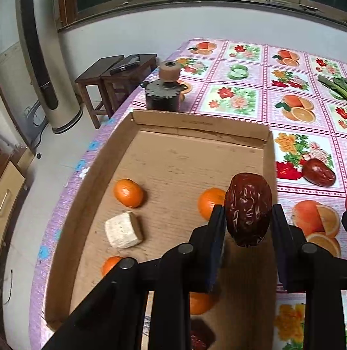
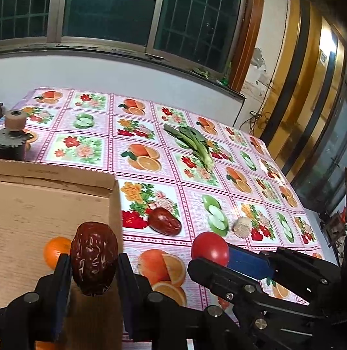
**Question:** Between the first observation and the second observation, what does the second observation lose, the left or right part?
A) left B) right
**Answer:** A) left

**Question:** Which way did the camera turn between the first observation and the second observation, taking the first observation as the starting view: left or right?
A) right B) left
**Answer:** A) right

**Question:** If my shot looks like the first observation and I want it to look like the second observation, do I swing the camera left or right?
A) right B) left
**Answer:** A) right

